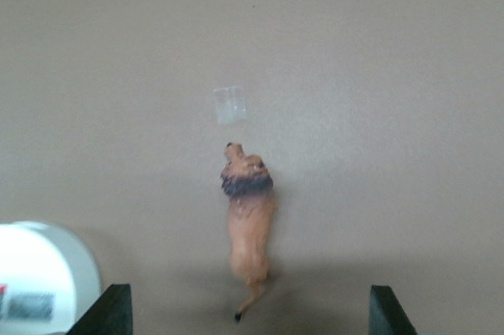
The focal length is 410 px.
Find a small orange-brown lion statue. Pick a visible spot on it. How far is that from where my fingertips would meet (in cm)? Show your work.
Where the fingertips would meet: pixel (251, 294), depth ≈ 16.4 cm
Small orange-brown lion statue: pixel (247, 181), depth ≈ 28.6 cm
Forward = object depth - fingertip depth = 28.6 - 16.4 = 12.2 cm
Right of the fingertips ≈ -1.1 cm
Down from the fingertips ≈ -3.4 cm
Straight-line distance = √(forward² + right² + down²) = √(12.2² + (-1.1)² + (-3.4)²) = 12.7 cm
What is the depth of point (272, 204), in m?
0.300
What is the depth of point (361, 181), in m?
0.315
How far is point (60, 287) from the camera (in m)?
0.289
